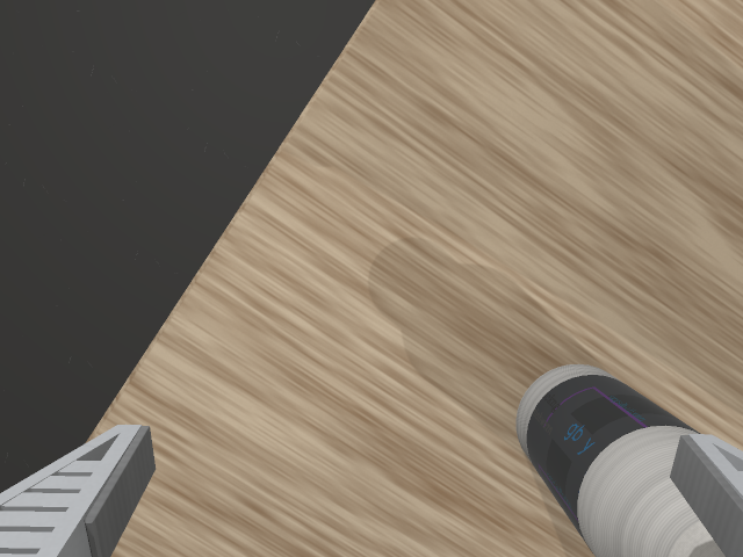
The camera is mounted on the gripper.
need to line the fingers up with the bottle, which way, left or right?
Right.
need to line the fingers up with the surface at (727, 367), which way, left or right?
Right.
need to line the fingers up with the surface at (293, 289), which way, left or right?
Left.
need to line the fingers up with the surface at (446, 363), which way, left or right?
Right.
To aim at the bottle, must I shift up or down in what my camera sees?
Down.
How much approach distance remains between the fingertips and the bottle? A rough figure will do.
38 mm.
